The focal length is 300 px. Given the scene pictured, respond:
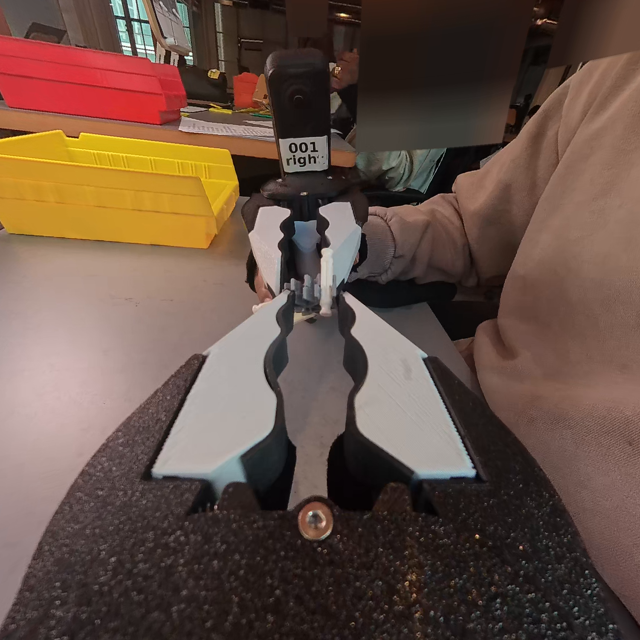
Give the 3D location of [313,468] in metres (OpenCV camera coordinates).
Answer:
(-0.005, 0.100, 0.202)

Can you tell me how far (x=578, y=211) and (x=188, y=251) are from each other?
1.442ft

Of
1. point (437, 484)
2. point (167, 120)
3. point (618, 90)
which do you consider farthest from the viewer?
point (167, 120)

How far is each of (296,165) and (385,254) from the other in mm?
133

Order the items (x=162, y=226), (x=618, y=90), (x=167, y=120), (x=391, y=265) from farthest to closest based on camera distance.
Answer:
(x=167, y=120) > (x=162, y=226) > (x=391, y=265) > (x=618, y=90)

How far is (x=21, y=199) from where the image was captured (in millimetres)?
390

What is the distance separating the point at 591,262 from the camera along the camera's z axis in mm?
206

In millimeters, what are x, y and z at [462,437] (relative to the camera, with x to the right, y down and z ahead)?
(33, 27, 70)

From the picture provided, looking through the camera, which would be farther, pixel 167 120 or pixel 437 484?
pixel 167 120

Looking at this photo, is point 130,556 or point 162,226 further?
point 162,226

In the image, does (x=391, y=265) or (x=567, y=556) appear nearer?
(x=567, y=556)

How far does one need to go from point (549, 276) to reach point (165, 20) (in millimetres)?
1174

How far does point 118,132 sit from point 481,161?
1050 mm

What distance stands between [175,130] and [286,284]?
0.62 meters

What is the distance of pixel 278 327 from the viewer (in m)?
0.11

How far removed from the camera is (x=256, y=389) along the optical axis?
0.08 metres

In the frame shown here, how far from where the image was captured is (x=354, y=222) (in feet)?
0.67

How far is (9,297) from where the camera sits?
314mm

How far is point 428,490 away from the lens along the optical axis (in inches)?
2.39

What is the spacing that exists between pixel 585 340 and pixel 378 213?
225 mm

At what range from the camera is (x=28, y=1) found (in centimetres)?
366.5

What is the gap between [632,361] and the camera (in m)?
0.17

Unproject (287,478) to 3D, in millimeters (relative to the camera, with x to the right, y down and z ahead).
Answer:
(-21, 103, 195)
